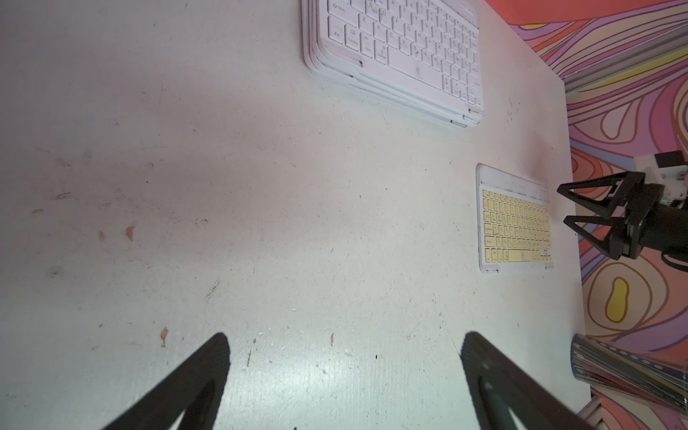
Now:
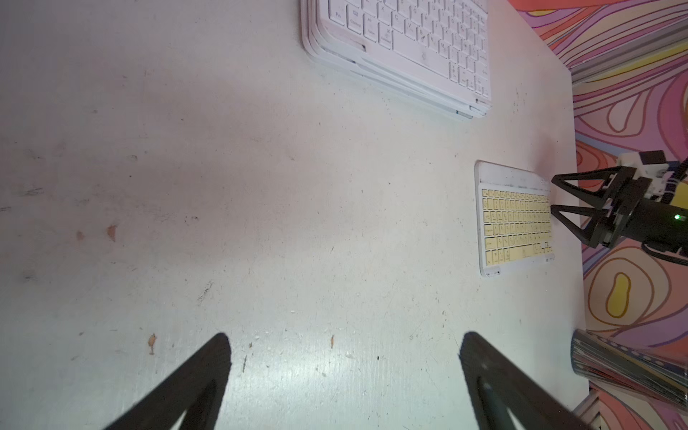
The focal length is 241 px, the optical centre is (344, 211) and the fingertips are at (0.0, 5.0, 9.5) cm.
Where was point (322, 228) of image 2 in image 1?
[322, 231]
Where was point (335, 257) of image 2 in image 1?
[335, 258]
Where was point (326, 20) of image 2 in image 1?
[325, 39]
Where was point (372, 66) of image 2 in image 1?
[369, 80]
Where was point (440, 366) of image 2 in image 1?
[437, 367]
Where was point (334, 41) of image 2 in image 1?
[333, 58]
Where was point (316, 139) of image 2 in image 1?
[317, 148]
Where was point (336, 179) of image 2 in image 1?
[336, 184]
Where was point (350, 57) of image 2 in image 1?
[348, 72]
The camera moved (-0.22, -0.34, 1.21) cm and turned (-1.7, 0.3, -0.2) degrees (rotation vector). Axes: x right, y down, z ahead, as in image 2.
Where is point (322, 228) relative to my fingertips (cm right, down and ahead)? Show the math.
Same point in image 1: (322, 231)
Lens distortion: small
Without the rotation = (322, 231) rotated by (1.7, -0.3, 0.2) degrees = (321, 224)
Shift in y = 224 - 228 = -4 px, too small to triangulate
Depth by eye ~ 20.0 cm
Right of the camera = (x - centre x) * depth / focal length = (322 - 344) * 20.0 / 241 = -1.8 cm
Down from the camera = (y - centre y) * depth / focal length = (228 - 211) * 20.0 / 241 = 1.4 cm
From the fingertips = (right, down, depth) - fingertips = (-1.8, 1.4, 20.0) - (0.0, 5.0, 9.5) = (-1.8, -3.6, 10.5) cm
Between the fingers? no
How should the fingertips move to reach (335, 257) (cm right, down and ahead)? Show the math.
Same point in image 1: (335, 258)
Lens distortion: small
Without the rotation = (335, 258) rotated by (1.7, -0.3, 0.2) degrees = (334, 251)
Shift in y = 251 - 257 = -6 px, too small to triangulate
Depth by eye ~ 20.5 cm
Right of the camera ~ -0.8 cm
Down from the camera ~ 3.6 cm
From the fingertips = (right, down, depth) - fingertips = (-0.8, 3.6, 20.5) - (0.0, 5.0, 9.5) = (-0.8, -1.4, 11.0) cm
Between the fingers? no
